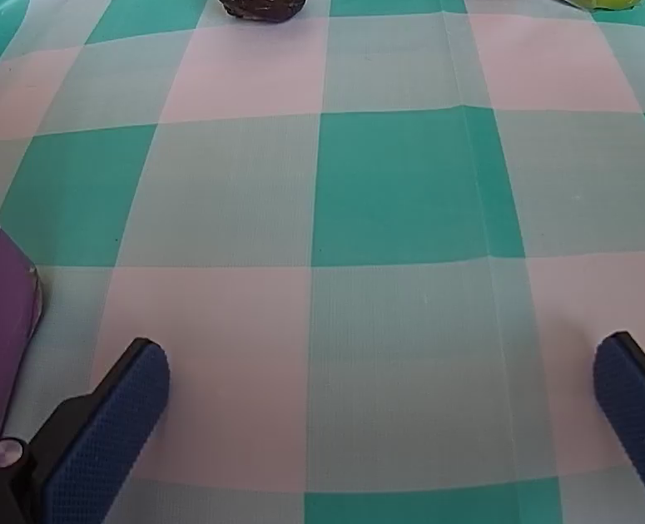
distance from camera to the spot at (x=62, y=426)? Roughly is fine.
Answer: Around 8 cm
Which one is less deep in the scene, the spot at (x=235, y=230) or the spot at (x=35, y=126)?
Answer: The spot at (x=235, y=230)
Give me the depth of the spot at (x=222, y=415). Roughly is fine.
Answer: Around 12 cm
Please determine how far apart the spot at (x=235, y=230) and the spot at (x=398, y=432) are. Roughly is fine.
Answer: Around 7 cm
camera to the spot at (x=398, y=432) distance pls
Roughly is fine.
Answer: Around 11 cm
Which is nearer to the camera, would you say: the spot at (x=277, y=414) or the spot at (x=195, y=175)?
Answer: The spot at (x=277, y=414)
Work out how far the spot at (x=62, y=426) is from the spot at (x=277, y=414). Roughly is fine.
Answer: Around 5 cm
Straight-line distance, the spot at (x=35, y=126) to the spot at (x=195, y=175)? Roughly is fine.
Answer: Around 8 cm
